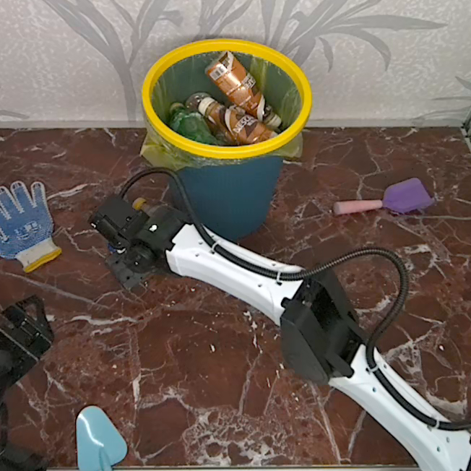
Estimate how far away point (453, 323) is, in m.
0.935
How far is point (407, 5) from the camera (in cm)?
106.2
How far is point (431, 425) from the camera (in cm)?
65.1
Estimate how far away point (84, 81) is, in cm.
119.6
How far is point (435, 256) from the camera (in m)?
1.018
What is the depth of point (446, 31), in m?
1.107
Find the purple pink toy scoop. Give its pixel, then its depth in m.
(404, 196), 1.102 m
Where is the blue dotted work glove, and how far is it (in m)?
(26, 234), 1.045 m
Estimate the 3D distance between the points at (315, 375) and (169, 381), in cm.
31.0
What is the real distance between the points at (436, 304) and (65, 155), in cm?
81.1
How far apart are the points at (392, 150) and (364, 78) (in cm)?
17.6
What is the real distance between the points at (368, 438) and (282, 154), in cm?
45.4
